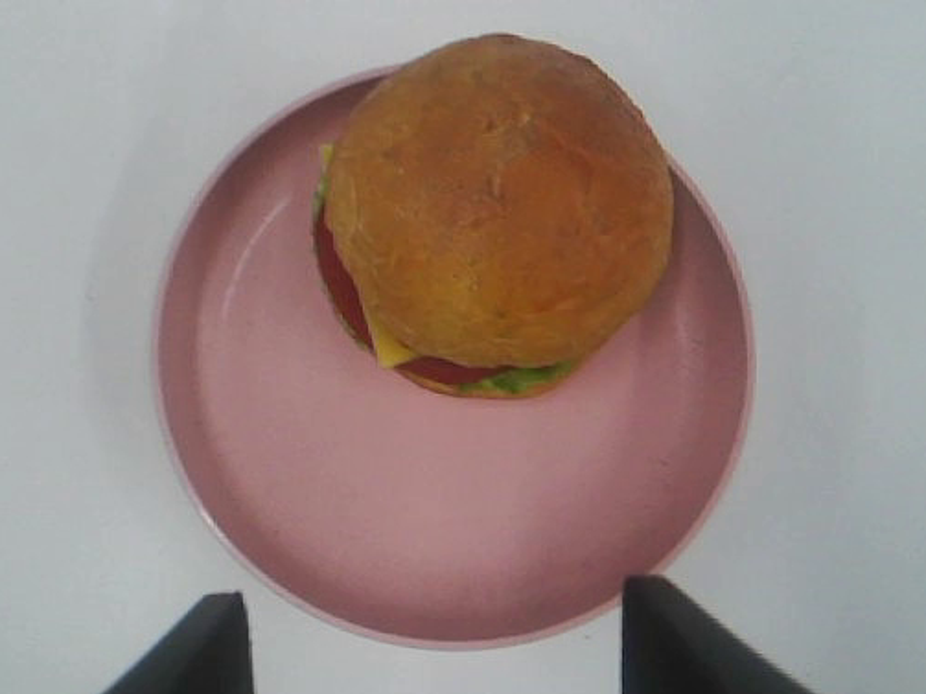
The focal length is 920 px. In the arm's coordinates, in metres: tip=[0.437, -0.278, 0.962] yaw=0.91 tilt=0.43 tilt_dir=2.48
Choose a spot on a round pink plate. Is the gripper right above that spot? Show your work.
Round pink plate: pixel (442, 534)
Where the gripper would land: (409, 531)
Offset right in the picture ≈ 0.011 m
Offset up in the picture ≈ -0.001 m
Picture right, in the arm's axes = (cos(yaw), sin(yaw)) = (cos(0.91), sin(0.91)) = (0.614, 0.790)
Picture up, in the arm's axes = (-sin(yaw), cos(yaw)) = (-0.790, 0.614)
Move = offset right · picture right + offset up · picture up = 0.011 · (0.614, 0.790) + (-0.001) · (-0.790, 0.614) = (0.008, 0.008) m
New position = tip + move = (0.437, -0.278) + (0.008, 0.008) = (0.445, -0.270) m
Distance to move = √(0.008² + 0.008²) = 0.011 m
Lined up (within 0.02 m)? 0.011 < 0.02, so yes
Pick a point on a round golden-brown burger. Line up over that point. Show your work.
Round golden-brown burger: pixel (496, 207)
Where the gripper would land: (409, 531)
Offset right in the picture ≈ 0.022 m
Offset up in the picture ≈ 0.094 m
Picture right, in the arm's axes = (cos(yaw), sin(yaw)) = (cos(0.91), sin(0.91)) = (0.614, 0.790)
Picture up, in the arm's axes = (-sin(yaw), cos(yaw)) = (-0.790, 0.614)
Move = offset right · picture right + offset up · picture up = 0.022 · (0.614, 0.790) + 0.094 · (-0.790, 0.614) = (-0.061, 0.075) m
New position = tip + move = (0.437, -0.278) + (-0.061, 0.075) = (0.376, -0.203) m
Distance to move = √((-0.061)² + 0.075²) = 0.097 m
Lined up before the move (within 0.02 m)? 0.097 ≥ 0.02, so no
